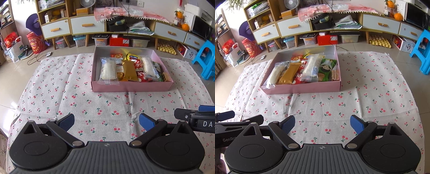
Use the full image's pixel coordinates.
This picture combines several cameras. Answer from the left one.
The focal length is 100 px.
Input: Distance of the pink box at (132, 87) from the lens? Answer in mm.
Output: It's about 270 mm away.
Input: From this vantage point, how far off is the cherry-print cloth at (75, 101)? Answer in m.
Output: Looks like 0.270 m.
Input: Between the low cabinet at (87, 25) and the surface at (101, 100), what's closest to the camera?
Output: Pretty sure it's the surface at (101, 100).
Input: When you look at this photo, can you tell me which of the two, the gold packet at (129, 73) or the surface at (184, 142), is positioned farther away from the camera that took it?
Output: The gold packet at (129, 73), by depth.
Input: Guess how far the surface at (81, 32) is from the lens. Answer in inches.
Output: The surface at (81, 32) sits about 37.1 in away.
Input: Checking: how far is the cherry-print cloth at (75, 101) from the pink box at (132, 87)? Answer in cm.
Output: It comes to 16.4 cm.
